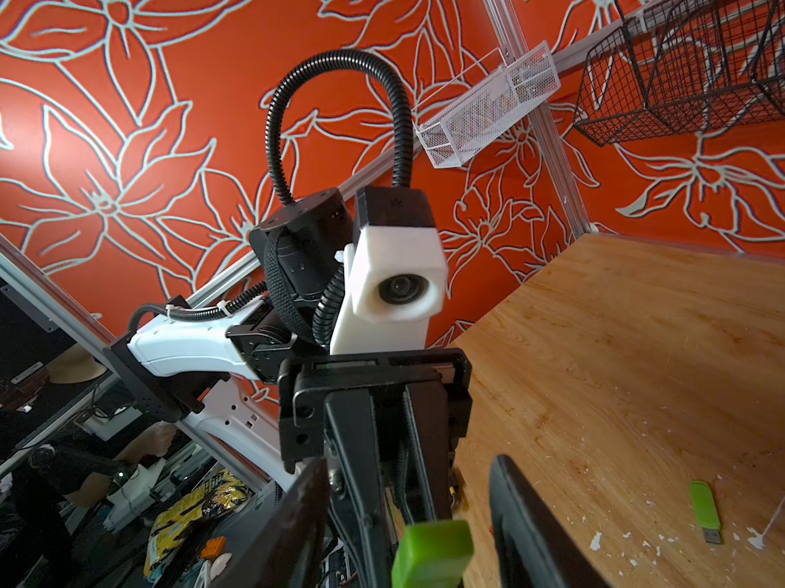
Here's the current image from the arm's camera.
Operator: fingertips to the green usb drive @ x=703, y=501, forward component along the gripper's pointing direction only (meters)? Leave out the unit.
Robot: 0.155
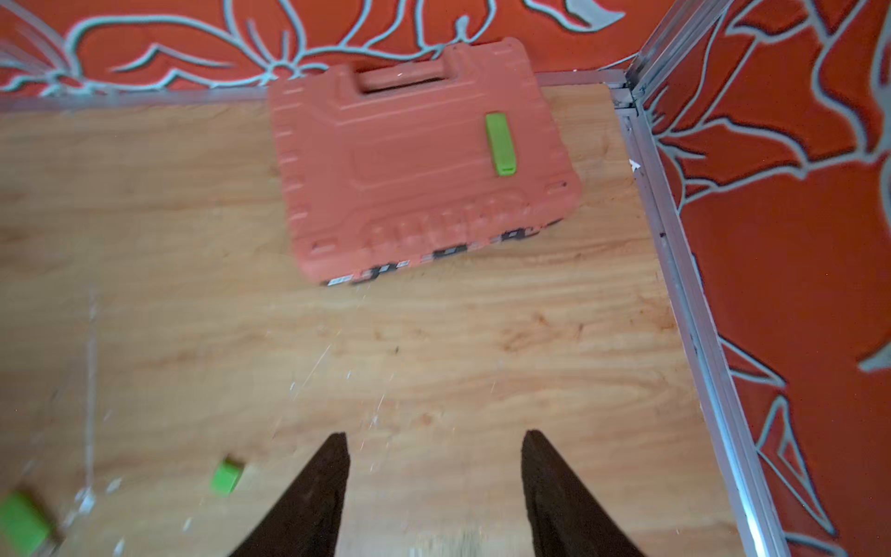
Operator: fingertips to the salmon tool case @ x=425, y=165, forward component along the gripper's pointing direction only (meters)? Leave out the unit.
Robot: 0.232
